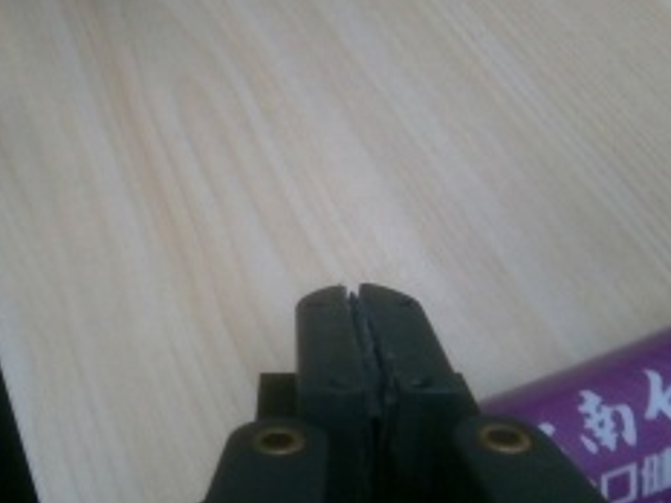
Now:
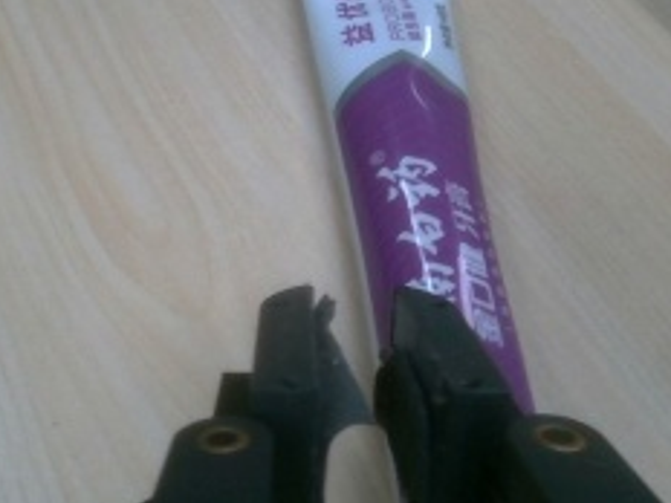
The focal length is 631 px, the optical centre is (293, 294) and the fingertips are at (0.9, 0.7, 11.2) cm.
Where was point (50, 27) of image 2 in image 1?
[206, 137]
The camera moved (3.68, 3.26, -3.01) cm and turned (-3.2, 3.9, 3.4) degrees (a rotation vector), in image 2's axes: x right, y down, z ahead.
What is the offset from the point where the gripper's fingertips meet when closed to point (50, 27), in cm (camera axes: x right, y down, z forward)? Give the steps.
In image 1: (206, 137)
Lens distortion: small
Without the rotation = (206, 137) rotated by (3.2, -3.9, -3.4) degrees = (150, 104)
Disparity in x = 150 - 50 = 100 px
Pixels from centre = 150 - 293 = -143 px
Depth = (focal length * move right - pixels from centre * move ahead) / disparity = (631 * 3.68 - (-143) * (-3.01)) / 100 = (2322.08 - 430.43) / 100 = 1891.65 / 100 = 18.9 cm
Right of the camera = (x - centre x) * depth / focal length = (50 - 293) * 18.9 / 631 = -7.3 cm
Down from the camera = (y - centre y) * depth / focal length = (27 - 294) * 18.9 / 631 = -8.0 cm
From the fingertips = (right, down, depth) - fingertips = (-7.3, -8.0, 18.9) - (0.9, 0.7, 11.2) = (-8.2, -8.7, 7.7) cm
Would the fingertips close on that exact spot? no
